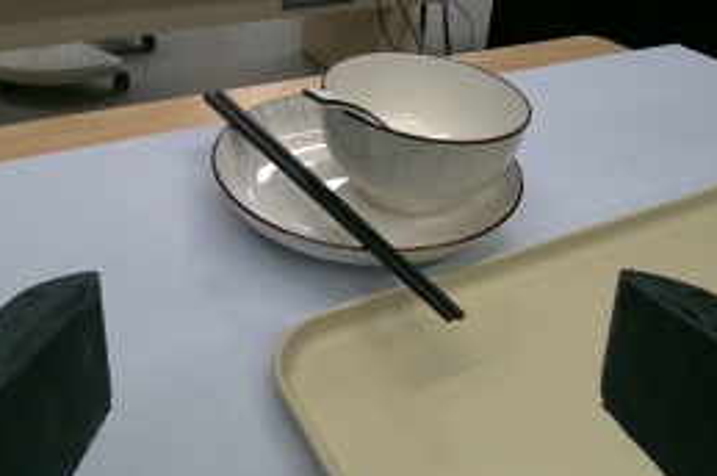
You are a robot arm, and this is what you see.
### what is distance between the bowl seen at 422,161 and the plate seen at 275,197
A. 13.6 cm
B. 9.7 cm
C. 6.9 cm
B

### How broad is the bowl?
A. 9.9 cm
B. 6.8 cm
A

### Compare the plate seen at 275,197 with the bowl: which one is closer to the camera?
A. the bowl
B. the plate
A

